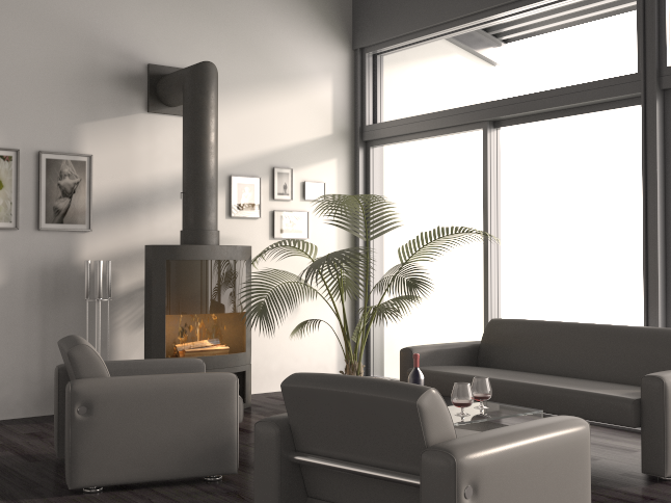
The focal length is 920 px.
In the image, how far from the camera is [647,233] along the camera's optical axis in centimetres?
587

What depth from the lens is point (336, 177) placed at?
27.4 ft

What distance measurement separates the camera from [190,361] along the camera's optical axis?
5.48 metres

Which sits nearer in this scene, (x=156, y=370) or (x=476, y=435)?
(x=476, y=435)

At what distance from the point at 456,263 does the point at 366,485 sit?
6.18 metres

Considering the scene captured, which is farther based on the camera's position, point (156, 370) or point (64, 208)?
point (64, 208)

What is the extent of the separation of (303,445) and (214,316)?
12.4 feet

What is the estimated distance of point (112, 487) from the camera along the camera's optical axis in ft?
15.2

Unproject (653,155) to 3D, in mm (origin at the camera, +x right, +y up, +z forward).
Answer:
(2055, 620, 5837)

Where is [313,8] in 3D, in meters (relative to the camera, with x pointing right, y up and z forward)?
(-0.20, 2.17, 8.23)

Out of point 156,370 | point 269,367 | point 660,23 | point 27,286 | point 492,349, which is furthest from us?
point 269,367

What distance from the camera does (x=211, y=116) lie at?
690 centimetres

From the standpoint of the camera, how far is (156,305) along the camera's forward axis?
21.9 ft

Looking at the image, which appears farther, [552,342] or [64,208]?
[64,208]

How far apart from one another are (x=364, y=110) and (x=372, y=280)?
5.08 ft

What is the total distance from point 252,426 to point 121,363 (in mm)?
1277

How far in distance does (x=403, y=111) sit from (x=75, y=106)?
10.5 ft

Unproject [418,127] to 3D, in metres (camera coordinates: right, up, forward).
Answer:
(0.70, 1.05, 7.77)

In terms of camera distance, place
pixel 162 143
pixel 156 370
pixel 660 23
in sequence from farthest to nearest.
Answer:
pixel 162 143 > pixel 660 23 > pixel 156 370

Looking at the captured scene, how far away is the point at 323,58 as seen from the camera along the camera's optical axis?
8296 millimetres

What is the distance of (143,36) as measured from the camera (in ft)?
23.9

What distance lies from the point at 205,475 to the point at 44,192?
303cm

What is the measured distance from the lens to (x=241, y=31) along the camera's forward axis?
7805 millimetres
